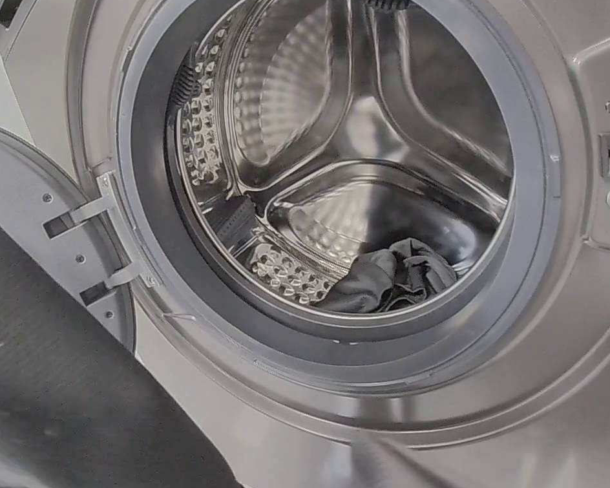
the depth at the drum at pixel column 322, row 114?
About 46.7 centimeters from the camera.
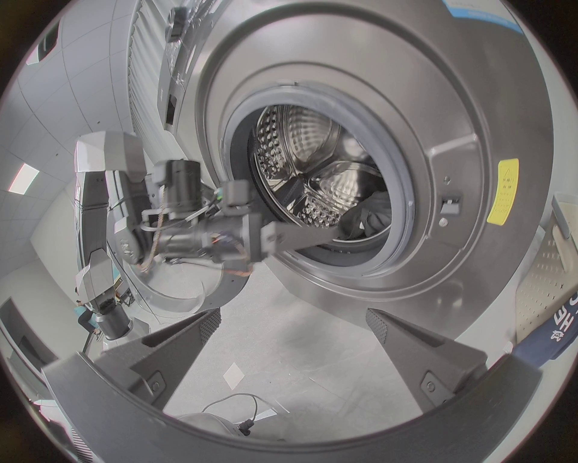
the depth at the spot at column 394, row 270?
About 19.3 centimeters from the camera.
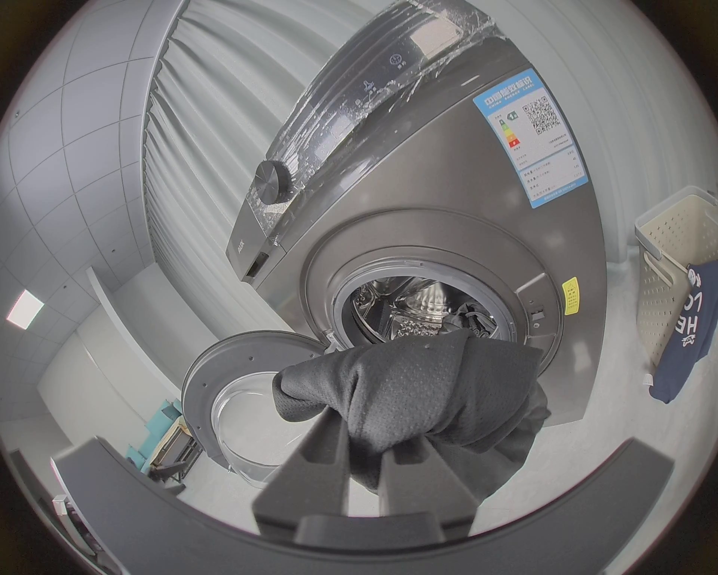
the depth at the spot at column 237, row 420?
About 33.5 centimeters from the camera.
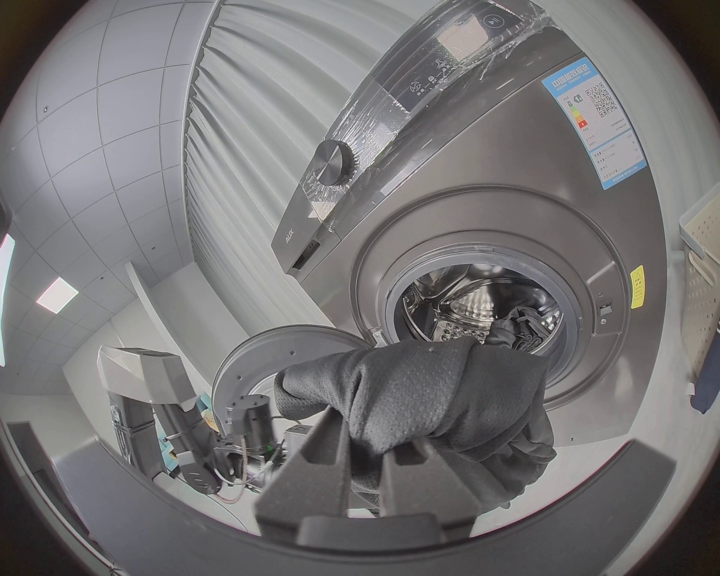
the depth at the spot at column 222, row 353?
About 279.6 centimeters from the camera.
